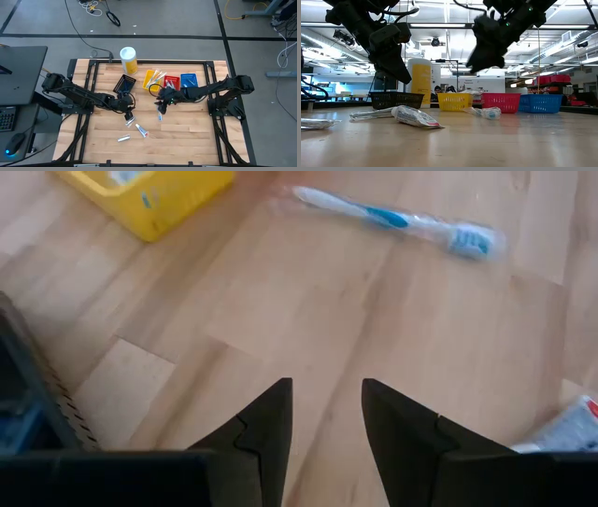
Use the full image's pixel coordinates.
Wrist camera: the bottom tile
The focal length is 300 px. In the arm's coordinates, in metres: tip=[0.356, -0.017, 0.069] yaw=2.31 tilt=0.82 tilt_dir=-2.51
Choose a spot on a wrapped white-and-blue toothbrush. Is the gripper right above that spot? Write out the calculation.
Wrapped white-and-blue toothbrush: pixel (392, 218)
Spot straight below the gripper: (304, 431)
Offset right in the picture ≈ 0.066 m
Offset up in the picture ≈ 0.155 m
Picture right, in the arm's axes = (cos(yaw), sin(yaw)) = (cos(2.31), sin(2.31)) = (-0.674, 0.739)
Picture up, in the arm's axes = (-sin(yaw), cos(yaw)) = (-0.739, -0.674)
Move = offset right · picture right + offset up · picture up = 0.066 · (-0.674, 0.739) + 0.155 · (-0.739, -0.674) = (-0.159, -0.056) m
New position = tip + move = (0.356, -0.017) + (-0.159, -0.056) = (0.197, -0.073) m
Distance to move = √((-0.159)² + (-0.056)²) = 0.169 m
Lined up (within 0.02 m)? 0.169 ≥ 0.02, so no
